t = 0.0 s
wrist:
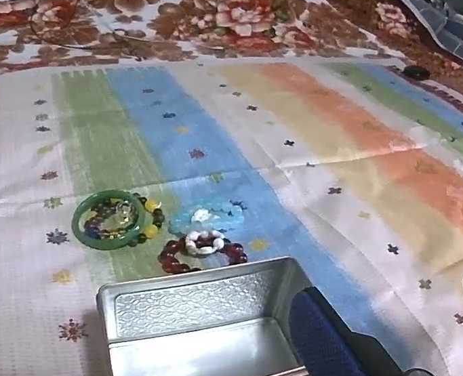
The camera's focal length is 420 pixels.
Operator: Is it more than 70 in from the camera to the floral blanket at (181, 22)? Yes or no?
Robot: no
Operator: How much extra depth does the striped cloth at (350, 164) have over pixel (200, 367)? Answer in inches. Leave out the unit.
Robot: 11.3
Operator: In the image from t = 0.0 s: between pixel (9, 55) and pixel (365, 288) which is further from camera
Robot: pixel (9, 55)
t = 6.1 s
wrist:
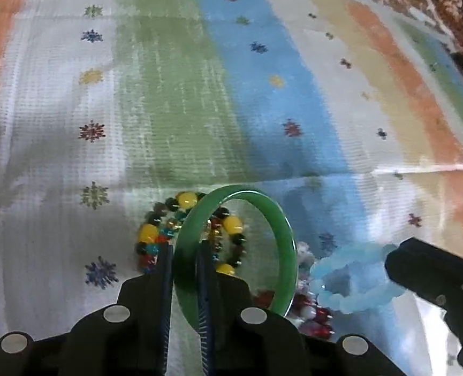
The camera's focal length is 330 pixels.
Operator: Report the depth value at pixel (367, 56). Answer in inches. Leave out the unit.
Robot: 18.5
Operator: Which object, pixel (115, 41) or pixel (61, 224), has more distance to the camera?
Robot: pixel (115, 41)
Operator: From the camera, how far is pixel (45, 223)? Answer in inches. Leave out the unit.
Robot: 7.9
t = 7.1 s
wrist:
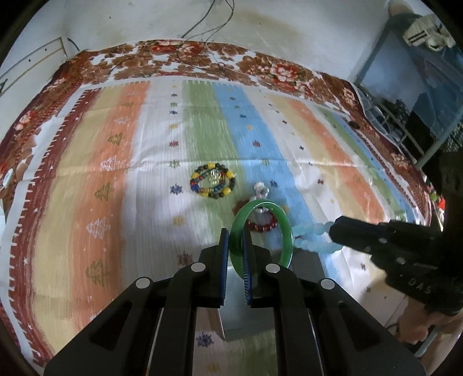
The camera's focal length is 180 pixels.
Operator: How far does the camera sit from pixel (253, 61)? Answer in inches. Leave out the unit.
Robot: 30.1
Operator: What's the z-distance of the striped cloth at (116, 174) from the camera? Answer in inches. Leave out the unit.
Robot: 10.5
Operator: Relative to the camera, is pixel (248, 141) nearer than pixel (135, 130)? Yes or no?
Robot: no
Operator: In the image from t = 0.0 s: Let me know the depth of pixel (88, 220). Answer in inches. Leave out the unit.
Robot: 15.9
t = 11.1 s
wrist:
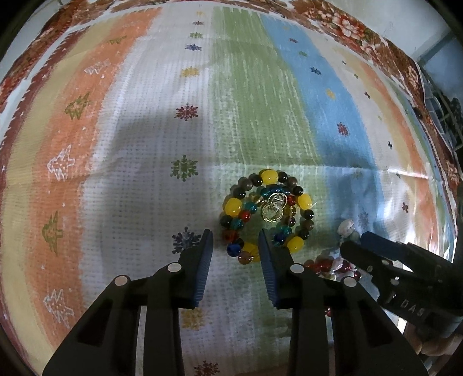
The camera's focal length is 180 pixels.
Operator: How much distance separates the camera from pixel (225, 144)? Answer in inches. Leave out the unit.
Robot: 6.0
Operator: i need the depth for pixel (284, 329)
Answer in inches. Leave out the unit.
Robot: 4.6
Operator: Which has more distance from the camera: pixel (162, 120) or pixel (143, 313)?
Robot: pixel (162, 120)
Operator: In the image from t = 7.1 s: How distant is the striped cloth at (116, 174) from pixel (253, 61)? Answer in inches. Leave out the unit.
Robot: 34.9
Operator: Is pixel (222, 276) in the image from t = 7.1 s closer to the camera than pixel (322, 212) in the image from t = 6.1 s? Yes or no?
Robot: yes
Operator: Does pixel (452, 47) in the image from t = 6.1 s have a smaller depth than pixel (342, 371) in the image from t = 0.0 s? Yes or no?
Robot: no
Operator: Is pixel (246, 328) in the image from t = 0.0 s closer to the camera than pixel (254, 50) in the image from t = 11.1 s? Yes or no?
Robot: no
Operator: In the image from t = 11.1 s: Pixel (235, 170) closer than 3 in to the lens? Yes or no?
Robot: no
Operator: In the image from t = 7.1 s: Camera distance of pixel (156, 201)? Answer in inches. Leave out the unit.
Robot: 10.3
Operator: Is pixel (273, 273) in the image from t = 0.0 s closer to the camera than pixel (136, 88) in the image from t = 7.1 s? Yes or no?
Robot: yes
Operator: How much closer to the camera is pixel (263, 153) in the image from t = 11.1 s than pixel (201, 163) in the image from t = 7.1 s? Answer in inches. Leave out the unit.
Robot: 6.9
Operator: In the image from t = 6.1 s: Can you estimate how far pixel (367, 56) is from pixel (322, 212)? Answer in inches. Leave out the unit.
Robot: 12.6
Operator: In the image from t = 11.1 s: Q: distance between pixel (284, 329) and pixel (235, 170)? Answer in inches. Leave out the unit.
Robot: 5.9
